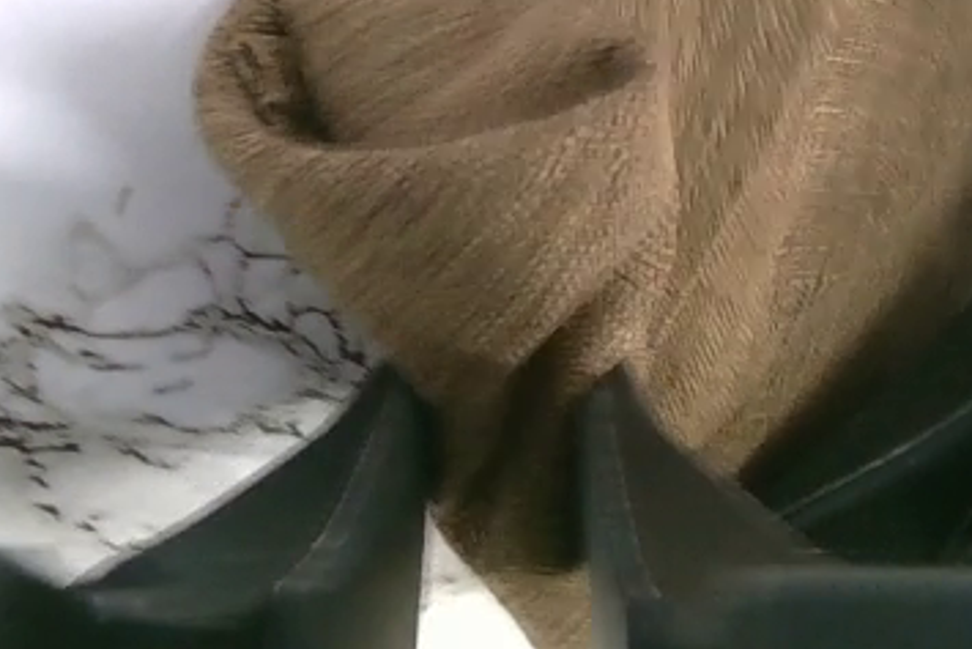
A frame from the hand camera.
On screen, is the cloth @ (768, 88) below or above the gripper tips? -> above
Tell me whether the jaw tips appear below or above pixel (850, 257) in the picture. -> below
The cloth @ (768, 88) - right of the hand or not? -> yes
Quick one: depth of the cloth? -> 16.2 cm
